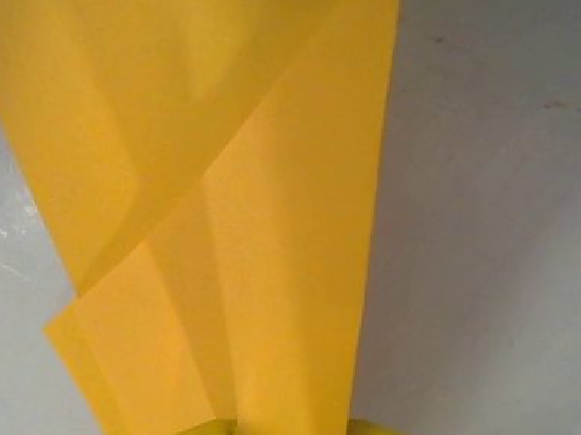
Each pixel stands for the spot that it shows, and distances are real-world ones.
point (15, 324) → point (68, 166) length - 3.8 cm.
Distance (point (569, 127), point (21, 314)) - 12.1 cm.
point (68, 166) distance to camera - 12.5 cm.
Euclidean distance point (219, 416) to point (39, 308) - 4.8 cm.
